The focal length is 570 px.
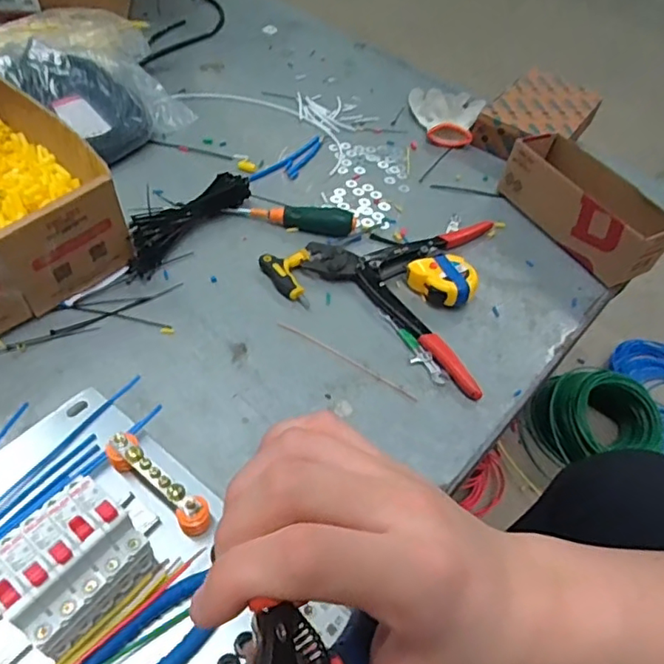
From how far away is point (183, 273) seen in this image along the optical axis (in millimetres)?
663

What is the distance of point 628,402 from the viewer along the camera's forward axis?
113.3cm

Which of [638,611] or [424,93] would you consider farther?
[424,93]

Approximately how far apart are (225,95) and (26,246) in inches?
21.70

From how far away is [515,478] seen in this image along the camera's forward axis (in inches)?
41.33

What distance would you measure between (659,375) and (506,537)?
4.102 feet

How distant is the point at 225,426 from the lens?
0.535 meters

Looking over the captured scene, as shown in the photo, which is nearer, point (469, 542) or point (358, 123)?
point (469, 542)

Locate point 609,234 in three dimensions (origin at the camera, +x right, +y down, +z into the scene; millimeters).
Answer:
(350, -122, 712)

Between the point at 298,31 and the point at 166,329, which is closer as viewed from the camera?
the point at 166,329

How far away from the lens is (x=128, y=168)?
79.8 centimetres

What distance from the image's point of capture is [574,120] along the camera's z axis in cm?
93.6

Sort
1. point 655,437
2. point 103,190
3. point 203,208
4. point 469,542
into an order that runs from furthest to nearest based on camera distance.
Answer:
point 655,437 > point 203,208 > point 103,190 > point 469,542

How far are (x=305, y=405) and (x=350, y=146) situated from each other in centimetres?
50.0

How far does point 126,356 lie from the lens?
580mm

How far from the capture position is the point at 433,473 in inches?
21.01

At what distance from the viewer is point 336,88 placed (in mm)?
1022

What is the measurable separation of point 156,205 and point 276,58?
1.650ft

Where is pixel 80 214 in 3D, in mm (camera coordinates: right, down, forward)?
(-253, -119, 569)

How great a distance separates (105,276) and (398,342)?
13.37 inches

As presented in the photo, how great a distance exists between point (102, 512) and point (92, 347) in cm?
23.9

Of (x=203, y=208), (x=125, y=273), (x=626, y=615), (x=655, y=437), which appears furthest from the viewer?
(x=655, y=437)

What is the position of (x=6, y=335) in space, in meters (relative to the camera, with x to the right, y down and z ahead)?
(-0.334, 0.003, 0.580)
